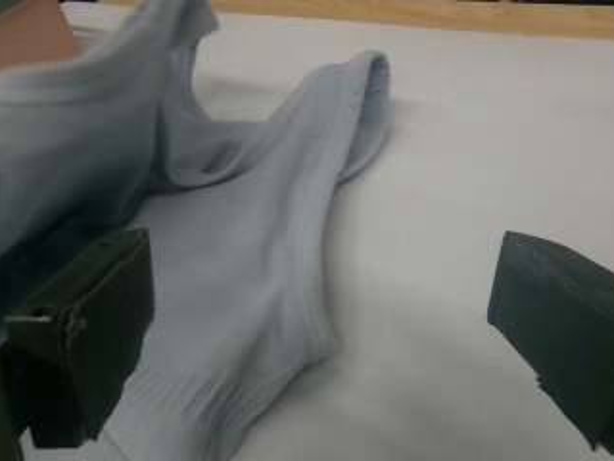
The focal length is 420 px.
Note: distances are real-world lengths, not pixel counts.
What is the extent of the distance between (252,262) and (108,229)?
103 mm

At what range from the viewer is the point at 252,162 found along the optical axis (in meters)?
0.261

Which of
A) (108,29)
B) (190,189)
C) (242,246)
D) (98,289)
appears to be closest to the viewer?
(98,289)

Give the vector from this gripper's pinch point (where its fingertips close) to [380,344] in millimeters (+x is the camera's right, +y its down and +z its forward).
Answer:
(32, 45, 77)

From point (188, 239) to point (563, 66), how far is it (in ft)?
0.915

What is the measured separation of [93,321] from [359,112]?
0.221 meters

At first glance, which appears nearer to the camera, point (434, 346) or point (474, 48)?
point (434, 346)

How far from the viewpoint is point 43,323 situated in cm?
5.9

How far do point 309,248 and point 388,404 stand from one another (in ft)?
0.260

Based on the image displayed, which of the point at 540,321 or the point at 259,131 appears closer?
the point at 540,321

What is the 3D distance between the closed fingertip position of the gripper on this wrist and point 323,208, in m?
0.115

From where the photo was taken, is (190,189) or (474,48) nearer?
(190,189)

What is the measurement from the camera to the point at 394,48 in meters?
0.349

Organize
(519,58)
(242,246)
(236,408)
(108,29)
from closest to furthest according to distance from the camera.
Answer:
(236,408)
(242,246)
(519,58)
(108,29)

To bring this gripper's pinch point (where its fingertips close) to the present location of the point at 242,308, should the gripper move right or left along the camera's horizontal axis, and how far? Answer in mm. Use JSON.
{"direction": "left", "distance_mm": 32}

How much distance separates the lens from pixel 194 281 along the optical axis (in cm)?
20.9

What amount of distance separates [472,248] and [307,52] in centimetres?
23.9

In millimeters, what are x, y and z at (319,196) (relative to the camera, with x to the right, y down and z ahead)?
(6, -18, 231)

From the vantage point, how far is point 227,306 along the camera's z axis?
0.197m

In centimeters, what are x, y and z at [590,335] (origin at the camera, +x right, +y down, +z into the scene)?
(4.5, 1.7, 6.9)

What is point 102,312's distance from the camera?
71mm

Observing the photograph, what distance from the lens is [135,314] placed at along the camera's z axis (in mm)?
82

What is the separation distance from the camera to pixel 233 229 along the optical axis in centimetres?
22.9

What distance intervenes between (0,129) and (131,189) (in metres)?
0.085

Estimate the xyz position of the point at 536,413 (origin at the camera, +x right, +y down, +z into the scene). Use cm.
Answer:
(8.7, 7.0, 16.4)

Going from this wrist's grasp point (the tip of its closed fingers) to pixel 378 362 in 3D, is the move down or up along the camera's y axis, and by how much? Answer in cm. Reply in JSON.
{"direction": "down", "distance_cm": 5.1}

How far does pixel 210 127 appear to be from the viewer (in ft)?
0.899
